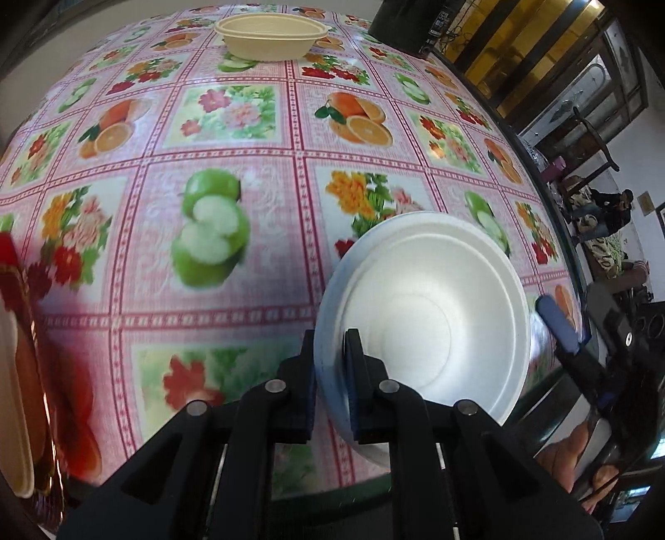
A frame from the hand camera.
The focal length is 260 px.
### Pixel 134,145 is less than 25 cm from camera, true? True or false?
true

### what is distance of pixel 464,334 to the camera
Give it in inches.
5 in

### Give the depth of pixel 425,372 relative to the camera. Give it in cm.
13 cm

